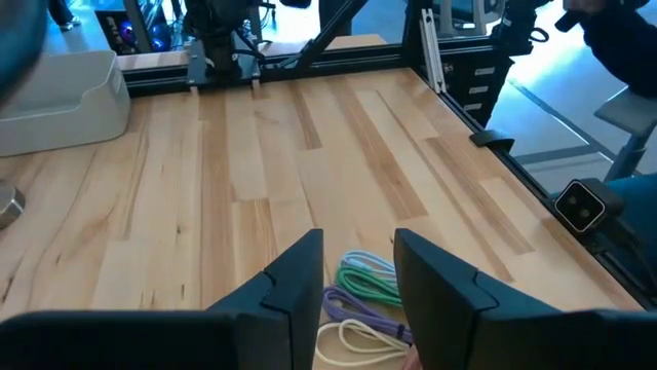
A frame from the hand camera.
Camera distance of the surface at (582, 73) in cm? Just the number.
243.9
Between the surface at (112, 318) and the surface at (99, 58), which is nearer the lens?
surface at (112, 318)
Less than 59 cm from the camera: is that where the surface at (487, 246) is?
yes
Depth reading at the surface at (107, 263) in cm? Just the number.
33.4
